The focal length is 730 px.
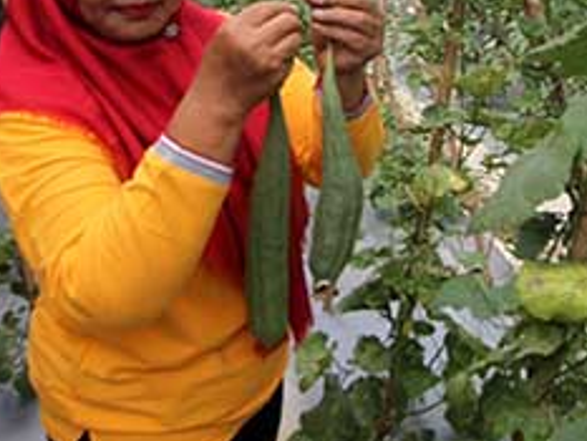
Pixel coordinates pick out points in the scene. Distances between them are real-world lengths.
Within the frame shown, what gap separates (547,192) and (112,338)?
72cm

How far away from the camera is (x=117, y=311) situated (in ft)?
2.90

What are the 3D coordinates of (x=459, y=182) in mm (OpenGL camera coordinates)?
(322, 76, -1394)

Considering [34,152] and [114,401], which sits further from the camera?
[114,401]

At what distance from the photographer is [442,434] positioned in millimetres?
2153

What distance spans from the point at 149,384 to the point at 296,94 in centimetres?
52

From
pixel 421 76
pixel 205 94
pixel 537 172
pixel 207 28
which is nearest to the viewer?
pixel 537 172

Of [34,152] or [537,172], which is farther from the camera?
[34,152]

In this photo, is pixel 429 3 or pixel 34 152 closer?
pixel 34 152

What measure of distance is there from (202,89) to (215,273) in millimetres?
390

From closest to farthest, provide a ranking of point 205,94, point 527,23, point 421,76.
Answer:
point 205,94 < point 527,23 < point 421,76

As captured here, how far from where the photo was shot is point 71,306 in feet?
2.96

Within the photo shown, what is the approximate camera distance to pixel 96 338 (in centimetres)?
113

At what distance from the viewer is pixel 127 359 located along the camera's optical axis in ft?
3.71

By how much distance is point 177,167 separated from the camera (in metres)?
0.83

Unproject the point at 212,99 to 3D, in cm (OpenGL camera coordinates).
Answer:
(-9, 14, -84)

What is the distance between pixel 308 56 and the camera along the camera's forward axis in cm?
344

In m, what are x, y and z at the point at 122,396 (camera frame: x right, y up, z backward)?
(-0.25, -0.25, -1.15)

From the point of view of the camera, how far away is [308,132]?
1257 millimetres

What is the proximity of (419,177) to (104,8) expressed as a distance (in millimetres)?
691

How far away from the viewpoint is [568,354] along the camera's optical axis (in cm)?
76

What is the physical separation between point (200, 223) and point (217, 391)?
435mm

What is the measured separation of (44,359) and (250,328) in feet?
1.08
